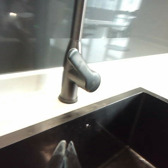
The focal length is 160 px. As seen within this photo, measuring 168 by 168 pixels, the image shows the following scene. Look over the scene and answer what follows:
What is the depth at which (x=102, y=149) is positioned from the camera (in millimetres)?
431

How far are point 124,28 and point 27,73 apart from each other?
372mm

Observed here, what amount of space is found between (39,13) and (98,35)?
0.657 feet

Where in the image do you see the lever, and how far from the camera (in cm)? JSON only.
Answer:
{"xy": [83, 71], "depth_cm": 28.0}

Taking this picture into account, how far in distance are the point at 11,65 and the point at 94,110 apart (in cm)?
20.6

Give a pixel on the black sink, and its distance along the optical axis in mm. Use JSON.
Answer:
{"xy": [149, 133], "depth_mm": 476}

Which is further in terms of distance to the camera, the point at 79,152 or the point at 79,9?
the point at 79,152

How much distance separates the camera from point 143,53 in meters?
0.705

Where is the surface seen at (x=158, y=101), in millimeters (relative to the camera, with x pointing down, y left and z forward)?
(50, -209, 450)

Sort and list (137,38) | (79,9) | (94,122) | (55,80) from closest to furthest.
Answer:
(79,9) → (94,122) → (55,80) → (137,38)

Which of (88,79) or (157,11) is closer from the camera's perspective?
(88,79)

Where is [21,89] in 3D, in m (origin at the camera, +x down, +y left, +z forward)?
(0.011, 0.139, 0.350)

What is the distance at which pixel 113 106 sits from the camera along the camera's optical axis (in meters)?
0.396

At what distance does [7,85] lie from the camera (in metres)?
0.328

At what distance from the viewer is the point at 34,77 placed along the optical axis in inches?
14.18

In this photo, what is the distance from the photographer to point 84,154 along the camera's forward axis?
0.377 m

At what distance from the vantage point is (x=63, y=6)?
37.4cm

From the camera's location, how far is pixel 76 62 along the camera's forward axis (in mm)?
262

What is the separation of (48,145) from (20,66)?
0.613ft
